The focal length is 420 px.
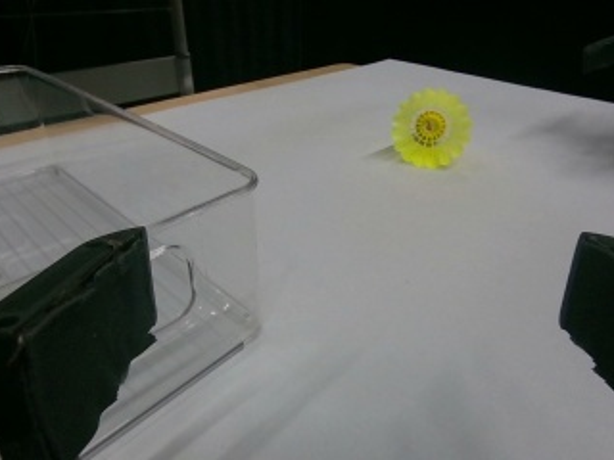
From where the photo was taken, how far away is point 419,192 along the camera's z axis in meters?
0.313

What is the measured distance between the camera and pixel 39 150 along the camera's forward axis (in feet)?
1.163

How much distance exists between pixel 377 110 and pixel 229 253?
367 mm

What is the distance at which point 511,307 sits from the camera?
0.213 meters

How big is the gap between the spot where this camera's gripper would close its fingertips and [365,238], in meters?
0.151

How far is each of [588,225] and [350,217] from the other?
166 mm

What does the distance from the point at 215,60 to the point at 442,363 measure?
5.875 ft

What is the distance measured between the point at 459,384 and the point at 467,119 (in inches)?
9.46

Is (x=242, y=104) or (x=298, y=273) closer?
(x=298, y=273)

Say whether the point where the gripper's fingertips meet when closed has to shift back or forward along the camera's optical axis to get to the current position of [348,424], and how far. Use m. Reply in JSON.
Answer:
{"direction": "forward", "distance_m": 0.046}

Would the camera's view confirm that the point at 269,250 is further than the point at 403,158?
No

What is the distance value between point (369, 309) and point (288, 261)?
0.056 metres

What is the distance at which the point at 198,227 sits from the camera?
0.142 m

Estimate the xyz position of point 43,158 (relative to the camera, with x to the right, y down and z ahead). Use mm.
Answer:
(-219, -60, 350)

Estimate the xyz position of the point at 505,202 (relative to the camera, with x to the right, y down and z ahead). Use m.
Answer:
(0.148, -0.021, 0.305)

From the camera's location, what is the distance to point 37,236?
255mm

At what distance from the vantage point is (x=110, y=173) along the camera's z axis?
262mm

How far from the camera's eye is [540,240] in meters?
0.265

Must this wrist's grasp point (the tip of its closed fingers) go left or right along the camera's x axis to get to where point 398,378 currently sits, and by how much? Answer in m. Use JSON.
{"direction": "right", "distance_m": 0.026}

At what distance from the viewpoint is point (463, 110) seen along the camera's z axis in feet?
1.123

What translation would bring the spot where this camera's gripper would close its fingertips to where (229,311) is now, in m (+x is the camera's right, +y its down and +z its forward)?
(-0.045, 0.026, 0.061)

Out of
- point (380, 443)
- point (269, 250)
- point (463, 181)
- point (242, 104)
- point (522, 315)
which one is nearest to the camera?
point (380, 443)

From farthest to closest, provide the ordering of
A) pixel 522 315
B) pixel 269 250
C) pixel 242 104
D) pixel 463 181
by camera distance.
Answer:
pixel 242 104, pixel 463 181, pixel 269 250, pixel 522 315

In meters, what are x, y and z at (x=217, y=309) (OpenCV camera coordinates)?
(-0.036, 0.032, 0.168)

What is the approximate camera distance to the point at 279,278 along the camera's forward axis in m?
0.228

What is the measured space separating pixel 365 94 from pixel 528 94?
22.0 cm

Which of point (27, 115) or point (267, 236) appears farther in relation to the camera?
point (27, 115)
